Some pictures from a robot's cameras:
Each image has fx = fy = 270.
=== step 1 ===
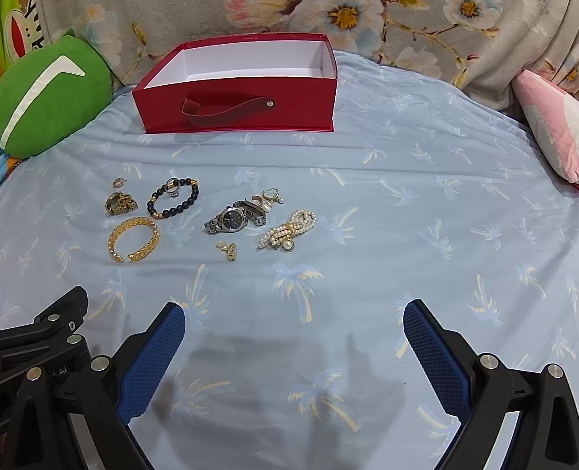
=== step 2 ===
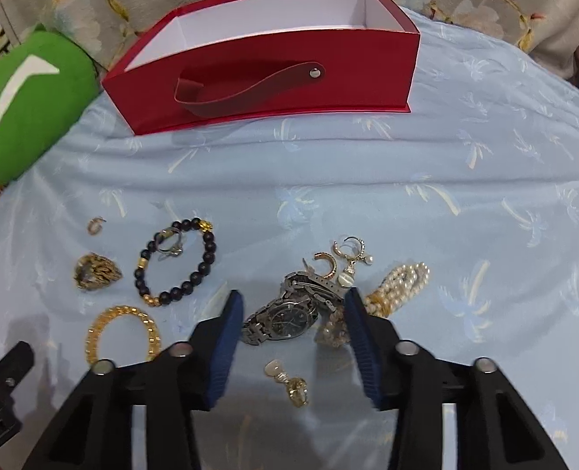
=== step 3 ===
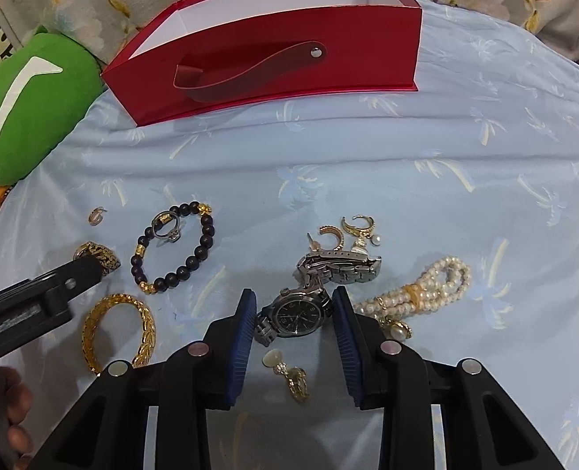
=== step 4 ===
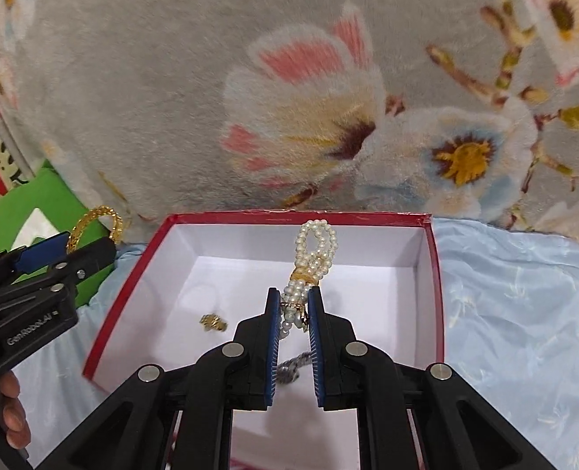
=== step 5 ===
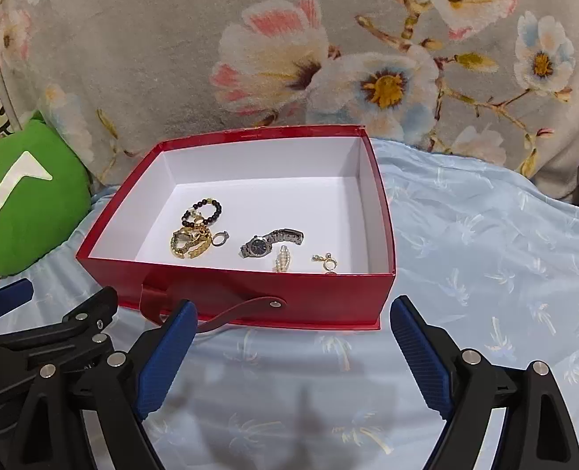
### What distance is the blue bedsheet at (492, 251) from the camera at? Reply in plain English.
The depth of the blue bedsheet at (492, 251) is 30.1 centimeters.

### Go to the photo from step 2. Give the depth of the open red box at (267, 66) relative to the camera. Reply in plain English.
In camera coordinates, the open red box at (267, 66) has a depth of 21.1 centimeters.

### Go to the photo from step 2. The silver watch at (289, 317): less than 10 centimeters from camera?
nope

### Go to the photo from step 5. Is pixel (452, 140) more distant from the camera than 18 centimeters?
yep

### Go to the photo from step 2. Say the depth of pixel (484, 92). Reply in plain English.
The z-distance from the camera to pixel (484, 92) is 26.7 centimeters.

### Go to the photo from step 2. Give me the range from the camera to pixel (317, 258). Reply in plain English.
Pixel (317, 258) appears at a camera distance of 16.3 centimeters.

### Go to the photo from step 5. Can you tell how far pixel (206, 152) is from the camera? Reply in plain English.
From where the picture was taken, pixel (206, 152) is about 41.0 centimeters away.

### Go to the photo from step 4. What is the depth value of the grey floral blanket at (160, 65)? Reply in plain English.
The range from the camera to the grey floral blanket at (160, 65) is 21.3 centimeters.

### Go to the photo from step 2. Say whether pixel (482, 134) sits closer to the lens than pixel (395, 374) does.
nope

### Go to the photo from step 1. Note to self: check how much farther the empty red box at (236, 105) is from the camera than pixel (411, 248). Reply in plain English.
The range offset of the empty red box at (236, 105) beyond pixel (411, 248) is 11.9 centimeters.

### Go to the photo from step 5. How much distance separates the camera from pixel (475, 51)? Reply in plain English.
Pixel (475, 51) sits 27.1 centimeters from the camera.

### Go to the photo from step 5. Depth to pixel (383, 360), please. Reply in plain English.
Along the camera's viewing axis, pixel (383, 360) is 22.4 centimeters out.

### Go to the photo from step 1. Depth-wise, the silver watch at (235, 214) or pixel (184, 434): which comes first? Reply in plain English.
Comparing the silver watch at (235, 214) with pixel (184, 434), the nearer to the camera is pixel (184, 434).

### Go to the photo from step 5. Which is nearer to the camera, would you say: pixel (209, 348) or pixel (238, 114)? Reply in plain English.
Between pixel (209, 348) and pixel (238, 114), the one closer to the camera is pixel (209, 348).

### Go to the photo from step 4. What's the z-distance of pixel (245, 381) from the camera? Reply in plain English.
Pixel (245, 381) is at a depth of 7.0 centimeters.

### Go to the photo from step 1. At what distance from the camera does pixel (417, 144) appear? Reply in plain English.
In camera coordinates, pixel (417, 144) has a depth of 39.5 centimeters.

